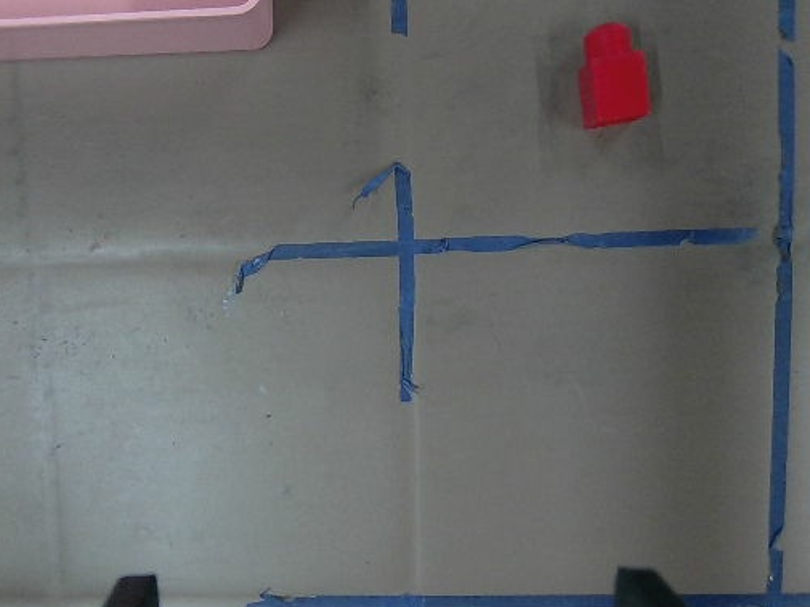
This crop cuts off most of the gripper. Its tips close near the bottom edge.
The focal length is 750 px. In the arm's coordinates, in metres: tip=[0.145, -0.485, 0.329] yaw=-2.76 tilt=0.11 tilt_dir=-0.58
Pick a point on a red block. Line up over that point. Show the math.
Red block: pixel (615, 74)
Where the gripper would land: (379, 394)
Gap right in the image ≈ 0.142 m
Gap up in the image ≈ 0.191 m
Image right, in the arm's axes = (cos(yaw), sin(yaw)) = (cos(-2.76), sin(-2.76)) = (-0.928, -0.372)
Image up, in the arm's axes = (-sin(yaw), cos(yaw)) = (0.372, -0.928)
Move = gap right × image right + gap up × image up = 0.142 × (-0.928, -0.372) + 0.191 × (0.372, -0.928) = (-0.061, -0.230) m
Target = tip + move = (0.145, -0.485) + (-0.061, -0.230) = (0.084, -0.715) m
Distance to move = √((-0.061)² + (-0.230)²) = 0.238 m
Lined up already (within 0.02 m)? 0.238 ≥ 0.02, so no
